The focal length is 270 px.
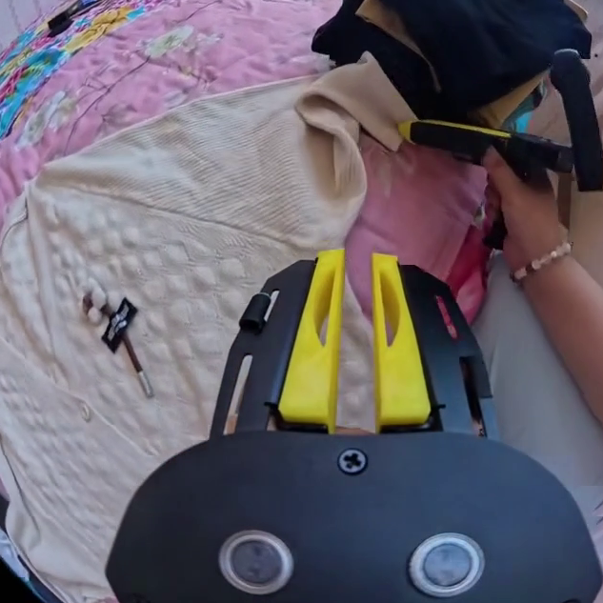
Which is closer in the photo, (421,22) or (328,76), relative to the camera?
(421,22)

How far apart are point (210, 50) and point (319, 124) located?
285mm

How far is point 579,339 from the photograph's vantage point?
0.15m

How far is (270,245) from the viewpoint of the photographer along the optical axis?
0.24 meters

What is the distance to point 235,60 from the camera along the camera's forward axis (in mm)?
304

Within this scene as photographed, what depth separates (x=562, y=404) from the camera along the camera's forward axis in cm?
17.6

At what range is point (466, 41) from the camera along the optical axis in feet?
0.49

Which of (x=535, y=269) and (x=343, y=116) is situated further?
(x=343, y=116)

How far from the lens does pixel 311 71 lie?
29.2 centimetres

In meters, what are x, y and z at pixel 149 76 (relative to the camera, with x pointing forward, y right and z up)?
(0.297, -0.269, 0.328)

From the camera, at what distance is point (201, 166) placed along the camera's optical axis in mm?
257

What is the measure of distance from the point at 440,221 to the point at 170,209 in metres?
0.30

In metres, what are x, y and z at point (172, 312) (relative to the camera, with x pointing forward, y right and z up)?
(0.240, -0.119, -0.014)

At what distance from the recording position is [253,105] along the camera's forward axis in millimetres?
276

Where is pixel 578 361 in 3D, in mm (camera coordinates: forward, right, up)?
(156, 243, -71)

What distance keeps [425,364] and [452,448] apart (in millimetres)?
27

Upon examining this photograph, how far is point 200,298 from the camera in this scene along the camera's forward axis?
24.0 centimetres

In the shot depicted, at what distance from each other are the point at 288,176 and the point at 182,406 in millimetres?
240

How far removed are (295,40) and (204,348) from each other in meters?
0.48

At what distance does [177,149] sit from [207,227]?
115 mm
